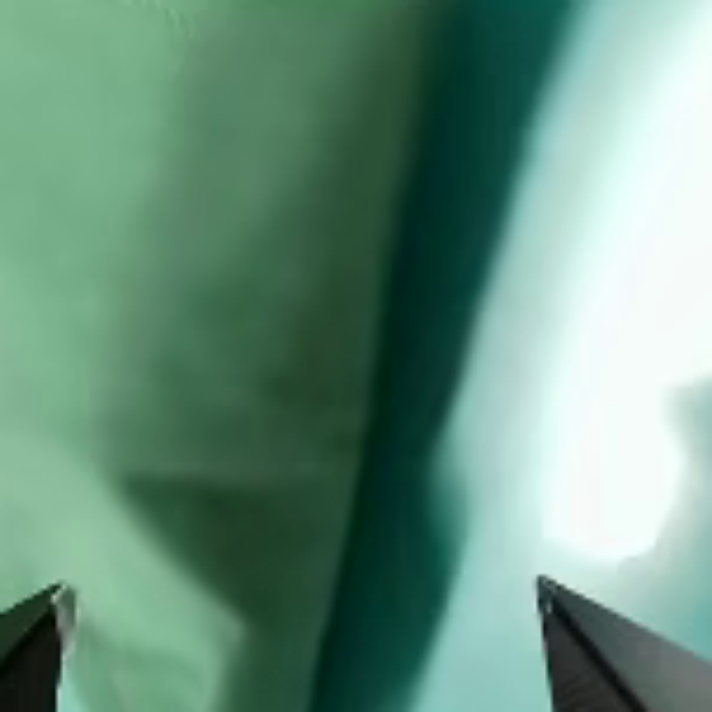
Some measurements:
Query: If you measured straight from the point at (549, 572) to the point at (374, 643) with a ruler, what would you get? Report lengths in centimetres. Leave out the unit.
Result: 4.4
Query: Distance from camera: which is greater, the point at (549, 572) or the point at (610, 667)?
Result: point at (549, 572)
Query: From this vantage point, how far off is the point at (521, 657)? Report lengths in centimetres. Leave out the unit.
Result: 20.9
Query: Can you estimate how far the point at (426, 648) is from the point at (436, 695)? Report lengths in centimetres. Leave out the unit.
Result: 1.1
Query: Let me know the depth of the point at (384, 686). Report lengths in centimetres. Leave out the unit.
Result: 22.6
